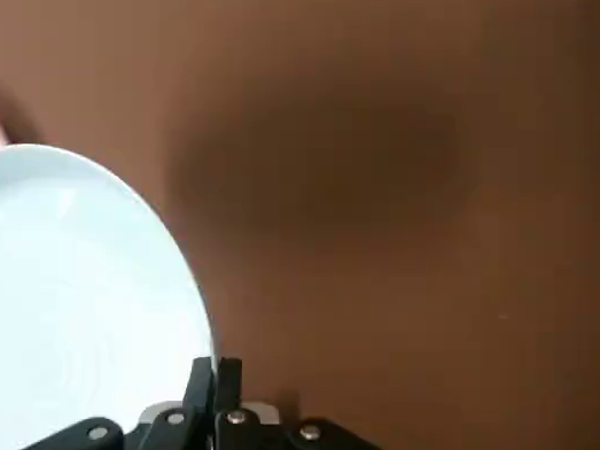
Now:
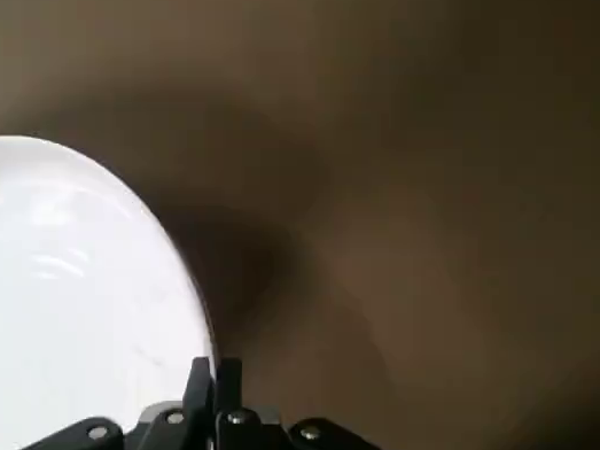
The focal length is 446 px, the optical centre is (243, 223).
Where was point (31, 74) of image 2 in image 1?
out of view
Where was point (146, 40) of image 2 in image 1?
[5, 39]
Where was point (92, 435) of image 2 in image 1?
on the gripper
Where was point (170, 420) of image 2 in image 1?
on the gripper
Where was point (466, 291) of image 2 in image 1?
hidden
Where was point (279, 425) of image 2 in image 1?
on the gripper
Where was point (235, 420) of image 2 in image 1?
on the gripper
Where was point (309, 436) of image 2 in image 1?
on the gripper
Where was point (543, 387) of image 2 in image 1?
hidden
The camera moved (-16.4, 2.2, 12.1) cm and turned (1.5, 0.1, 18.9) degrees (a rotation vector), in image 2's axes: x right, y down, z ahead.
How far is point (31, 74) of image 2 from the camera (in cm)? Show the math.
Same point in image 1: out of view, so can't triangulate
Depth by eye ~ 20.2 cm
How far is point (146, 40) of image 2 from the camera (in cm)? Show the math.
Same point in image 1: (5, 39)
Lens distortion: small
With the camera's turn undone = (5, 39) rotated by (-1.5, -0.1, -18.9) degrees = (-39, 138)
Parallax in x = -39 - 146 = -185 px
Pixels from centre = -39 - 243 = -282 px
Depth = (focal length * move right - pixels from centre * move ahead) / parallax = (446 * (-16.4) - (-282) * 12.1) / (-185) = (-7314.4 - (-3412.2)) / (-185) = -3902.2 / (-185) = 21.1 cm
